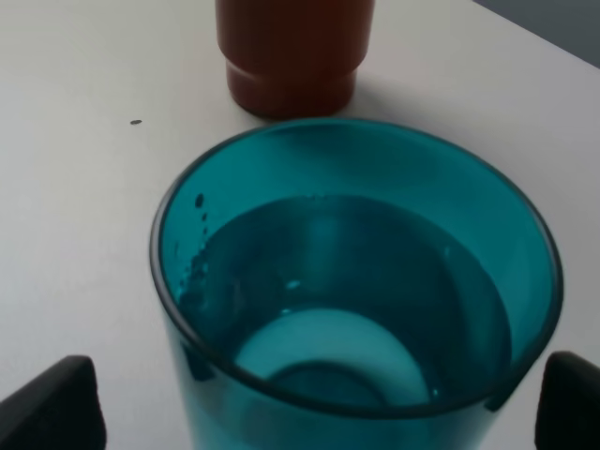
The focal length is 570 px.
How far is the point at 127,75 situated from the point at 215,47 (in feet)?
0.184

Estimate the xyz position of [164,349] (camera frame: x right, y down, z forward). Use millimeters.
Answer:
(-46, 41, 193)

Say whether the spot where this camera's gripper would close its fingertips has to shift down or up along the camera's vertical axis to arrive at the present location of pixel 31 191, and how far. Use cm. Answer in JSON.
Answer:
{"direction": "up", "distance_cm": 4.5}

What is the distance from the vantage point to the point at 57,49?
1.077ft

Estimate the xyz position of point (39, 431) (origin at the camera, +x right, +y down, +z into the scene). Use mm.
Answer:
(-44, 34, 96)

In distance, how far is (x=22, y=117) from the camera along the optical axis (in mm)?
279

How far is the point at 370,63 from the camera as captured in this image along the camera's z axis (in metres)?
0.339

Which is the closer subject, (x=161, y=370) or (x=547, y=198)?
(x=161, y=370)

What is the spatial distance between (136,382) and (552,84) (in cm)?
28.1

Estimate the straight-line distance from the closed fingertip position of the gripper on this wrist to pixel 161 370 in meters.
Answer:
0.085

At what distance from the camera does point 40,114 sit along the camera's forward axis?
282 millimetres

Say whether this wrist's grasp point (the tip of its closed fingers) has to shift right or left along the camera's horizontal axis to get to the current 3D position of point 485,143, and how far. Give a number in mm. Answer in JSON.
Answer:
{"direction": "right", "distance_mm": 90}

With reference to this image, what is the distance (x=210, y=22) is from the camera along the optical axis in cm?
36.1

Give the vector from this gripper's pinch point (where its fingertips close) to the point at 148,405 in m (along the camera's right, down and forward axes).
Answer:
(-0.050, 0.026, 0.059)

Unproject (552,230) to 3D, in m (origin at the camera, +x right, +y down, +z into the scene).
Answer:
(0.109, 0.001, 0.251)

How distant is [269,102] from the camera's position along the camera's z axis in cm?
28.6

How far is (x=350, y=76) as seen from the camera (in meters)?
0.292

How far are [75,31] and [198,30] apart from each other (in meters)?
0.072

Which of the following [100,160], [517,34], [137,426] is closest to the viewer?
[137,426]

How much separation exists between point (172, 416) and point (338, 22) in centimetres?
18.0

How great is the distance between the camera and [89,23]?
0.351 metres

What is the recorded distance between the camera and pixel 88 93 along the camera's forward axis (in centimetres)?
29.8

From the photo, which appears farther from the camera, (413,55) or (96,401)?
(413,55)

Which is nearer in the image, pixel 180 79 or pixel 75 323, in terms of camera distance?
pixel 75 323

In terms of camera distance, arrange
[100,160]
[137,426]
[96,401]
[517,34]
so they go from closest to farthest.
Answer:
[96,401] < [137,426] < [100,160] < [517,34]

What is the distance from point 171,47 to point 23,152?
115 millimetres
